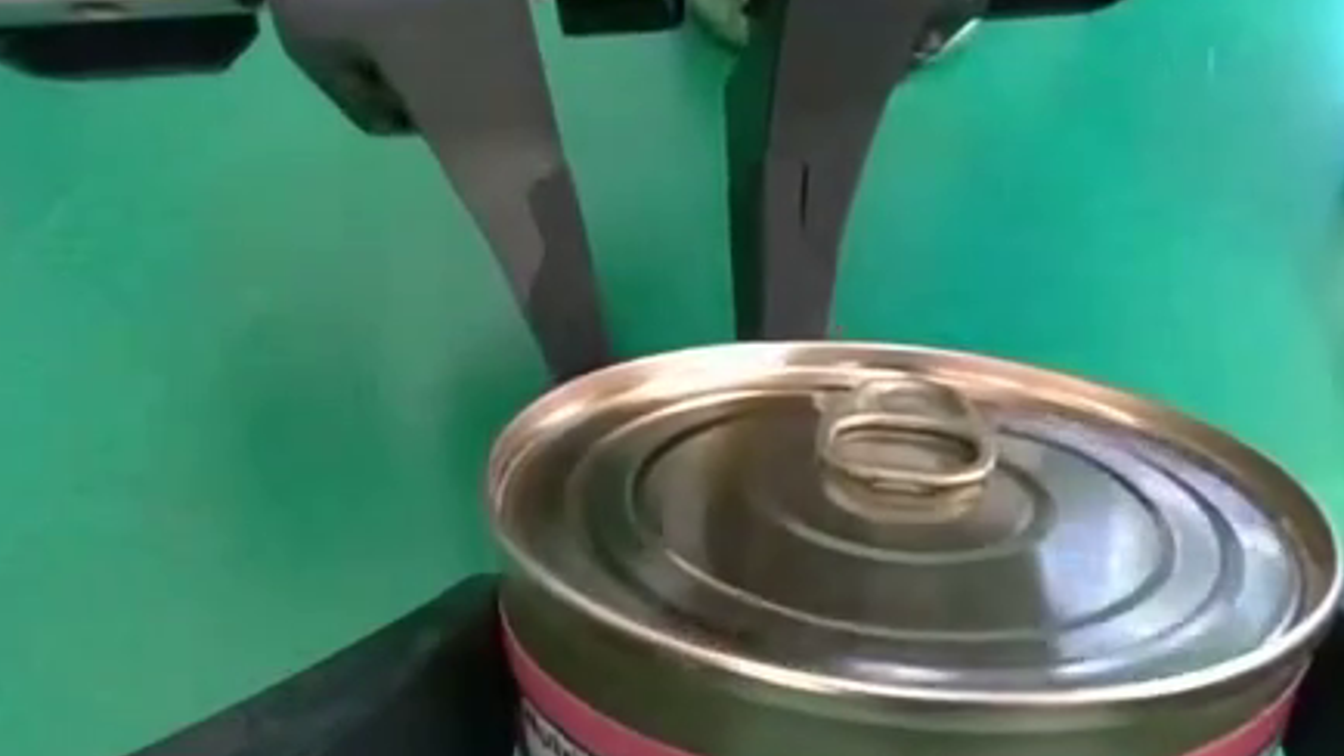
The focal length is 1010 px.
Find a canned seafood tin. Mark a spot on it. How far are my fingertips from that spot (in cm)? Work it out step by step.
Where the fingertips would meet: pixel (893, 611), depth ≈ 10.9 cm
Canned seafood tin: pixel (915, 593), depth ≈ 8.1 cm
Forward = object depth - fingertip depth = 8.1 - 10.9 = -2.8 cm
Right of the fingertips ≈ -0.1 cm
Down from the fingertips ≈ -0.6 cm
Distance = √(forward² + right² + down²) = √((-2.8)² + (-0.1)² + (-0.6)²) = 2.9 cm
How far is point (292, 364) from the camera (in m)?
0.154
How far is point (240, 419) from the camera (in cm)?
14.7
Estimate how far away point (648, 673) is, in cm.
7.1
